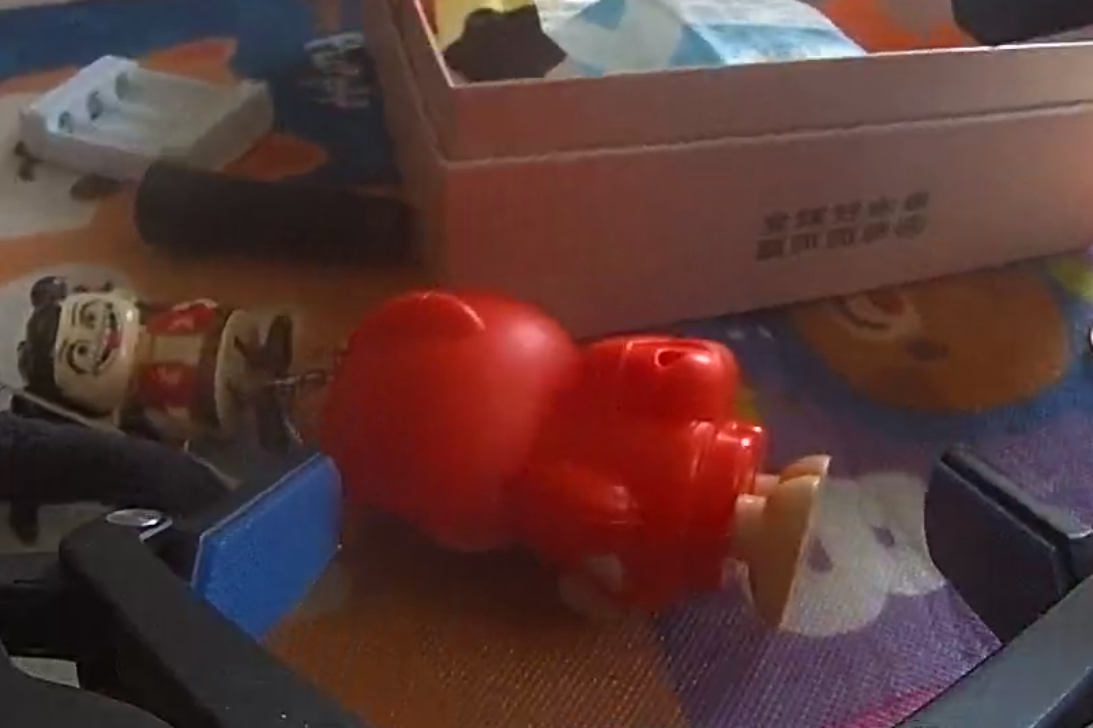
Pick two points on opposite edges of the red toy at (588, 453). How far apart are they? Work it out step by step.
Real size ~ 8.3 cm
Endpoints: (330, 389), (813, 510)
Size in pixels = sqrt((813 - 330)**2 + (510 - 389)**2) = 498 px
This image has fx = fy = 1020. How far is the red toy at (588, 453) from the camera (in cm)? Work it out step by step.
Distance = focal length * real size / size in pixels = 1020 * 8.3 / 498 = 17.0 cm
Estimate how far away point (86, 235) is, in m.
0.27
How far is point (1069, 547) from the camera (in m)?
0.10
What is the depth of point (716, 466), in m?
0.15
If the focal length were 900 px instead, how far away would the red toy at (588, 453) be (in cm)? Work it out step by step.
Distance = focal length * real size / size in pixels = 900 * 8.3 / 498 = 15.0 cm
